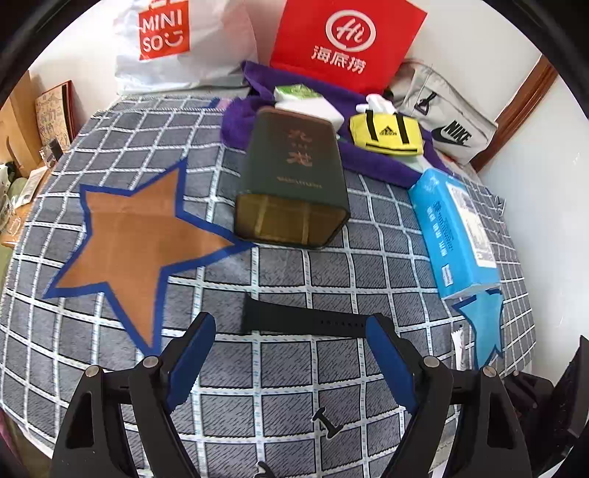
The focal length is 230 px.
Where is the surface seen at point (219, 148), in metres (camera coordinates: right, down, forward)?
(-0.078, -0.118, 0.219)

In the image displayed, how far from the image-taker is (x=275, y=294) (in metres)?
0.174

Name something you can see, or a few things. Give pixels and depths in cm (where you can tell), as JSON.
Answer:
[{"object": "dark green tin", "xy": [294, 184], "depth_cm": 14.4}, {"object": "white Miniso bag", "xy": [173, 44]}, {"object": "purple towel", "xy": [368, 158], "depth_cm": 24.2}, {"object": "red paper bag", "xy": [342, 40]}, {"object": "grey Nike bag", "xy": [445, 121], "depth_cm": 34.2}, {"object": "yellow pouch", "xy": [386, 134], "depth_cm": 27.5}]

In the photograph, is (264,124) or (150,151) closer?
(264,124)

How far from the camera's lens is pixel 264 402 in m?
0.135

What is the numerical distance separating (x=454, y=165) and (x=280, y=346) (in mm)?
562

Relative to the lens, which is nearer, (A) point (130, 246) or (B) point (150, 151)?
(A) point (130, 246)

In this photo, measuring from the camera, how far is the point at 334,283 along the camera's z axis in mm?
190

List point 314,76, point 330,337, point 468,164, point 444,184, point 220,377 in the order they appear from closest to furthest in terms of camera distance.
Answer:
point 220,377 < point 330,337 < point 444,184 < point 314,76 < point 468,164

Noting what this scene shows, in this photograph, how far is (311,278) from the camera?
0.186 metres

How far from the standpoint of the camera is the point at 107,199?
0.530 feet

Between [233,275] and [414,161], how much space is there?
0.316 metres

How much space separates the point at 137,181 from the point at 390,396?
0.313m

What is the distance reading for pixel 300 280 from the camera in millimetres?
183

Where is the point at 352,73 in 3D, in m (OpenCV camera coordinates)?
(0.111, -0.331, 0.301)

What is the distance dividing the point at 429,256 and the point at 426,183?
93 mm

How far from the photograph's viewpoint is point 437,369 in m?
0.063

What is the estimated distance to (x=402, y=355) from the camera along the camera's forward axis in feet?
0.248
